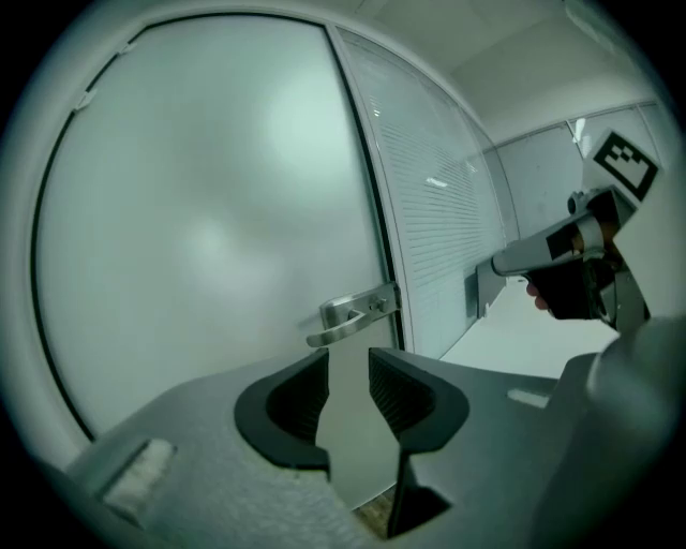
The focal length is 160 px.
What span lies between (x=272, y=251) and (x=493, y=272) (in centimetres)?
93.5

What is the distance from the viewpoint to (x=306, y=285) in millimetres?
284

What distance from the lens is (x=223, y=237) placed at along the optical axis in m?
0.218

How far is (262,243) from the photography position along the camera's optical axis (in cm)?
24.8

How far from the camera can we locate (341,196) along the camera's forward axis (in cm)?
32.5

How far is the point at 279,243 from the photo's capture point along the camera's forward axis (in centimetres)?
26.3

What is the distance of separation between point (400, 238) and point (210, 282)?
1.265ft

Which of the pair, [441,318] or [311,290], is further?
[441,318]

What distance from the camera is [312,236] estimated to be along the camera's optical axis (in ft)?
0.961

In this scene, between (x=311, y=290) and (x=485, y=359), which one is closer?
(x=311, y=290)

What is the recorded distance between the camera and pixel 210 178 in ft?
0.668

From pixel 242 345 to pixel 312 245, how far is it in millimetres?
212

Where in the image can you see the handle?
[347,316]

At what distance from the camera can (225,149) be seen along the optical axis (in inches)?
8.32

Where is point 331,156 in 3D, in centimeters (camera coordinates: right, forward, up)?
(-2.9, 31.6, 26.1)

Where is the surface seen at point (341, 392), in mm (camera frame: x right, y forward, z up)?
(-7, 308, -267)

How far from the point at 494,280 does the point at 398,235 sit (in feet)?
2.285

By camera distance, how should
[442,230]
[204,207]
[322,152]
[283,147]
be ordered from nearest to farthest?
1. [204,207]
2. [283,147]
3. [322,152]
4. [442,230]
